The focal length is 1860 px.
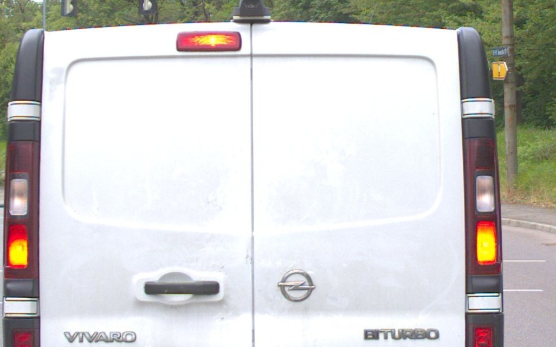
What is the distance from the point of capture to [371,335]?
260 inches

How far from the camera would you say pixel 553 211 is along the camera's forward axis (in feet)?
108

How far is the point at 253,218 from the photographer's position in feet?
21.5

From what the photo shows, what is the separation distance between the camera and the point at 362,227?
6.56 meters

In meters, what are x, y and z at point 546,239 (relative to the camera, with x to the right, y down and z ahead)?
(3.90, 0.95, 26.89)

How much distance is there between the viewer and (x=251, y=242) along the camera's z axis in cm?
657

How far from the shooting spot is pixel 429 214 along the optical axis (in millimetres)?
6592

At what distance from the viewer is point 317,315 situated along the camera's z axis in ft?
21.6

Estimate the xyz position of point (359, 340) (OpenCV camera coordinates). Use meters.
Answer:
(0.29, 0.59, 6.55)

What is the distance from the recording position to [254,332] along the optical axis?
6562 mm

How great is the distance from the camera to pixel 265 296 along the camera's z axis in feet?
21.5
